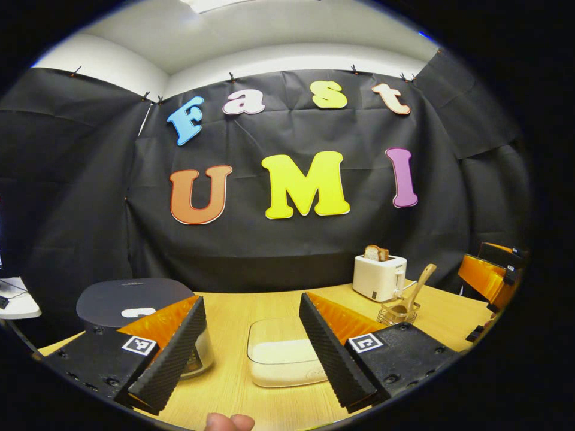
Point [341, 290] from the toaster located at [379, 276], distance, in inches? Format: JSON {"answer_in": 8.3}
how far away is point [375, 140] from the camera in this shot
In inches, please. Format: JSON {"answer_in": 28.7}
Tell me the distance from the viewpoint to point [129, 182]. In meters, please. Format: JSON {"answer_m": 0.739}
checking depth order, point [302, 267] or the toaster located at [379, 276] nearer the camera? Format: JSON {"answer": "toaster located at [379, 276]"}
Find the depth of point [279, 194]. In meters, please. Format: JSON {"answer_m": 0.724}
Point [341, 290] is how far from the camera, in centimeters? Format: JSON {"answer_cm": 66.5}
